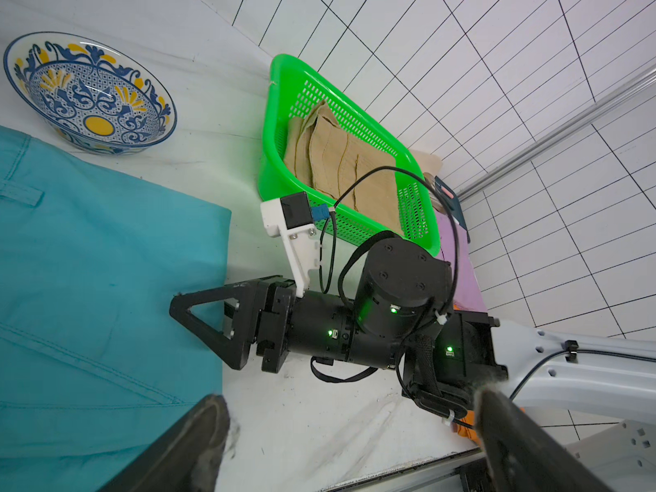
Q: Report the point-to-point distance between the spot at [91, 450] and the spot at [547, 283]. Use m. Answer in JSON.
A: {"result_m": 0.976}
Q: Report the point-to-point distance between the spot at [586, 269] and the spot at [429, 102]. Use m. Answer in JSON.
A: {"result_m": 0.591}
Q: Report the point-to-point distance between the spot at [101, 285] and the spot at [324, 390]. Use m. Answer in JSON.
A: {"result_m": 0.270}
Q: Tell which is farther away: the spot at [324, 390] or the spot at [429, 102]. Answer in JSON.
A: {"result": "spot at [429, 102]"}
